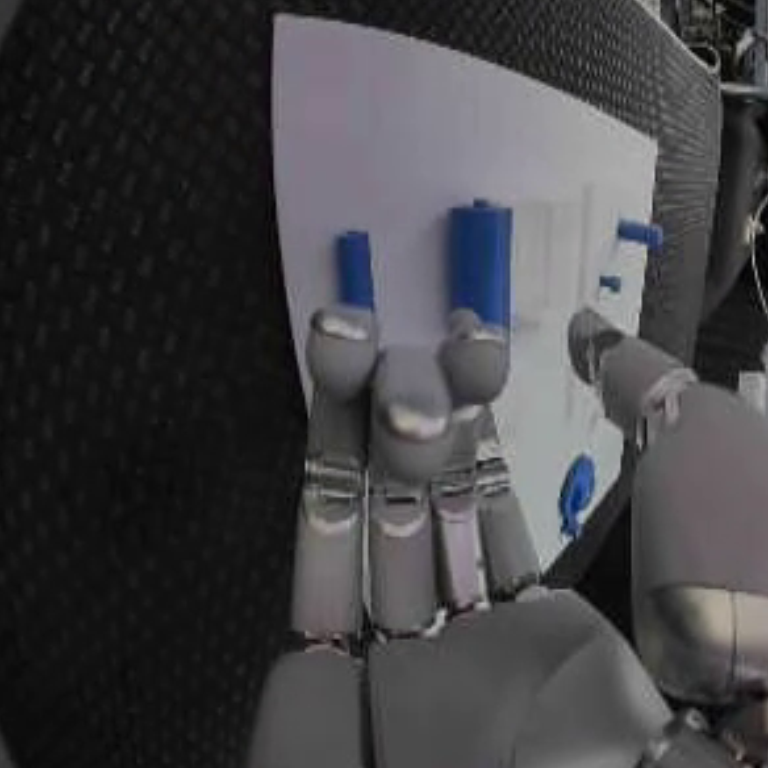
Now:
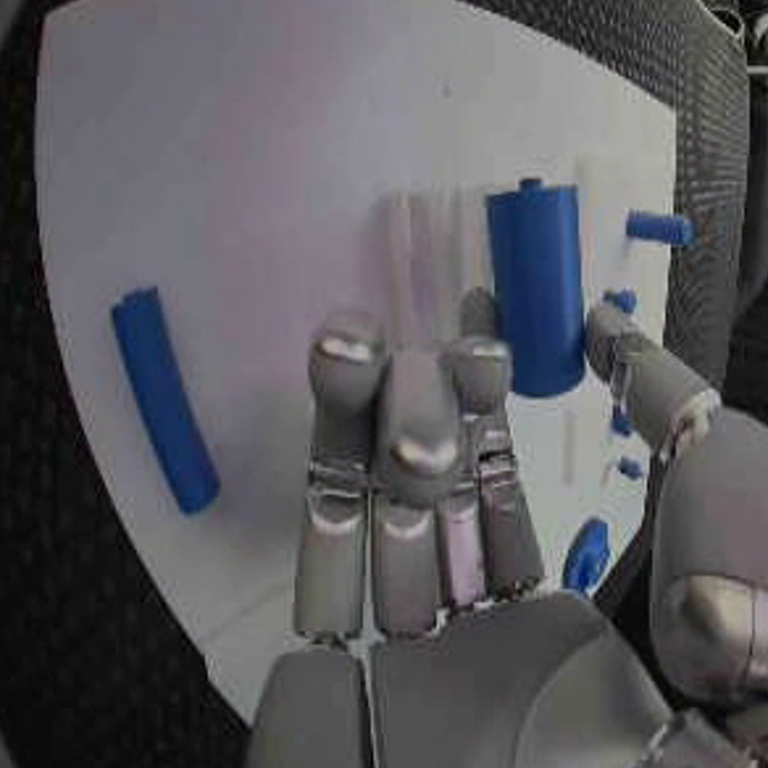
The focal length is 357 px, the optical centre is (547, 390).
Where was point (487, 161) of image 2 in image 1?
[531, 183]
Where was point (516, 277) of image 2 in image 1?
moved
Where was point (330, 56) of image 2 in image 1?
[450, 108]
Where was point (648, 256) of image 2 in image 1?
[630, 255]
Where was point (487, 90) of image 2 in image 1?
[533, 136]
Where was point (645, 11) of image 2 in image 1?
[636, 64]
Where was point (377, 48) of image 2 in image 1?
[475, 105]
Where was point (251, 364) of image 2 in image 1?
[394, 294]
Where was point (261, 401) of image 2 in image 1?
[397, 319]
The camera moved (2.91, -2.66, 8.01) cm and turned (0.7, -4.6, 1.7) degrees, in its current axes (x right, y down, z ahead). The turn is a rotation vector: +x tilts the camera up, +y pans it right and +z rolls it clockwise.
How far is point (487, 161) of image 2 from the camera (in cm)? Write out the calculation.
Same point in image 1: (531, 183)
Lens distortion: too large to triangulate
Estimated depth ~ 14.0 cm
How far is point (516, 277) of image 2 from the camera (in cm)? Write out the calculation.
Same point in image 1: it moved, so can't triangulate
Estimated depth ~ 12.1 cm
